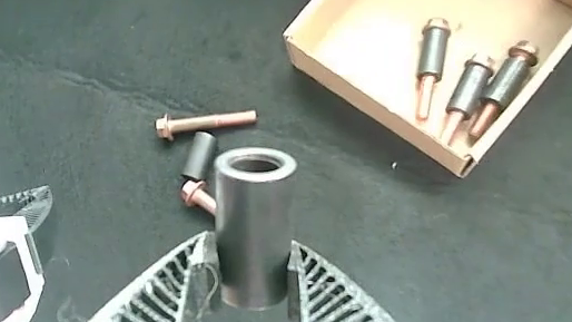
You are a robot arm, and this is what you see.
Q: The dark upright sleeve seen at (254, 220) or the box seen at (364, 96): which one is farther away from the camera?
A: the box
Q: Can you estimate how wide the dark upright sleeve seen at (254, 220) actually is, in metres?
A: 0.019 metres
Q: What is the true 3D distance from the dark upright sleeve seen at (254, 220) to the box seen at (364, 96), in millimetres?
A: 243 millimetres
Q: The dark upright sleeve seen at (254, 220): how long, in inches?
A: 1.6 inches
